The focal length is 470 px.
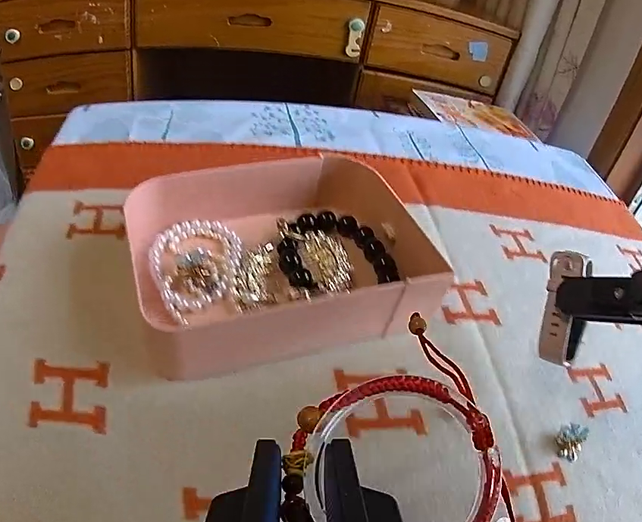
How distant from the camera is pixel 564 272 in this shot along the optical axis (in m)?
0.224

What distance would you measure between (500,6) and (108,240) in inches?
43.42

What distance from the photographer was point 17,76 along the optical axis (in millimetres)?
866

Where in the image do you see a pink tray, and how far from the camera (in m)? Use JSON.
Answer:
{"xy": [298, 338], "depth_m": 0.255}

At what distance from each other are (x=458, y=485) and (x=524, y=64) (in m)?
1.029

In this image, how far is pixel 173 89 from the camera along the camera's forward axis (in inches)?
45.32

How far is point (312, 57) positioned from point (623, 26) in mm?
697

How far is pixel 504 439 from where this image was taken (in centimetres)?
24.8

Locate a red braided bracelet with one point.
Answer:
[411,432]

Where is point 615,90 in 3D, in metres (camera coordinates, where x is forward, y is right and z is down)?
(0.817, 0.632, -0.394)

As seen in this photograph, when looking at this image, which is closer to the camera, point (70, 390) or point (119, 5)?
point (70, 390)

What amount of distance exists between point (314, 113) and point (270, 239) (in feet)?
0.755

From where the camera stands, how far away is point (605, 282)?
0.189m

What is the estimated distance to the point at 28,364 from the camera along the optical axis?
0.747 feet

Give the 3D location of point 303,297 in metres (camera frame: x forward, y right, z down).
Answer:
(0.286, -0.011, 0.022)

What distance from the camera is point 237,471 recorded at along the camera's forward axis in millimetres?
210

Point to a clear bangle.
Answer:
(487, 497)

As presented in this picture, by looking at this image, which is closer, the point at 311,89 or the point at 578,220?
the point at 578,220

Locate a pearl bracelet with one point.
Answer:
(195, 269)

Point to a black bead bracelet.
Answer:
(342, 249)

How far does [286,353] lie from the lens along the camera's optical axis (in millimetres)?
259

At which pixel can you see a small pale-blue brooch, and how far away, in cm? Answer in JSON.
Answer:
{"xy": [570, 438], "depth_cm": 24.6}

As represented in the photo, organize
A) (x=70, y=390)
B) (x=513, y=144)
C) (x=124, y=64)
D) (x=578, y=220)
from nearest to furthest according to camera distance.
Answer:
(x=70, y=390) → (x=578, y=220) → (x=513, y=144) → (x=124, y=64)
